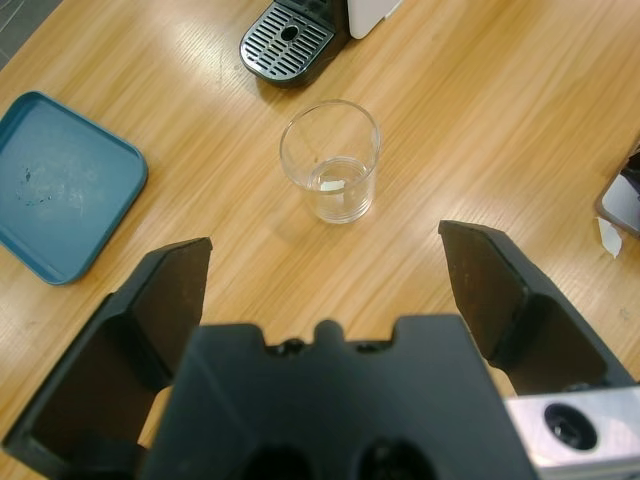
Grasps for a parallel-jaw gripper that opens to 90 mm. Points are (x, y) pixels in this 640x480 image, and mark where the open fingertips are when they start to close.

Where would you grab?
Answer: [[288, 195], [383, 134]]

